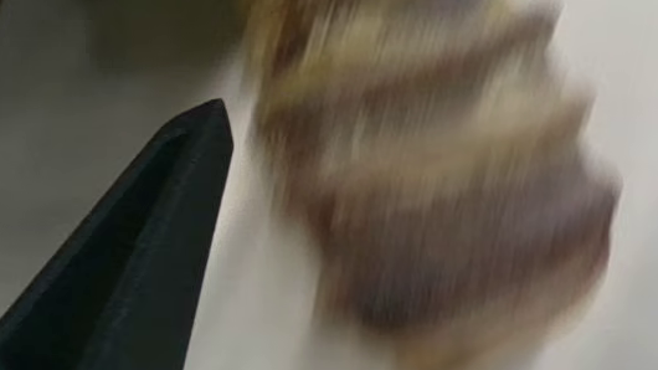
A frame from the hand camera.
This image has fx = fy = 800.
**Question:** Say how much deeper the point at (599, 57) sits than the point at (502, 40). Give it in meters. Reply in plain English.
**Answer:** Roughly 0.045 m.

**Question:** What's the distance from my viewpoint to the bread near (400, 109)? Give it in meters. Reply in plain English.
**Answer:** 0.148 m from the camera.

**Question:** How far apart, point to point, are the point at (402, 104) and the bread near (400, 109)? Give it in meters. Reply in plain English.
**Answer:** Close to 0.001 m.

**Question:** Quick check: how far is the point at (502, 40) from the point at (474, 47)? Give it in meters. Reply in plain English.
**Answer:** Approximately 0.006 m.

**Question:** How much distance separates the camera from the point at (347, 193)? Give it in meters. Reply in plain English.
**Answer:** Looks like 0.152 m.

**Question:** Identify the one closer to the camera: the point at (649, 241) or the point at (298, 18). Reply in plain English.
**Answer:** Going with the point at (298, 18).

